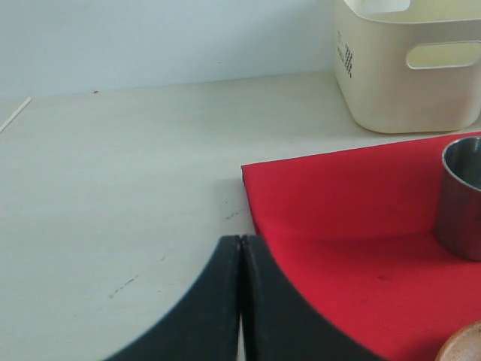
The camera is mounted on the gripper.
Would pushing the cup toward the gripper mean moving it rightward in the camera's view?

No

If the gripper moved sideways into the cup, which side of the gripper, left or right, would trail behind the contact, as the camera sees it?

Left

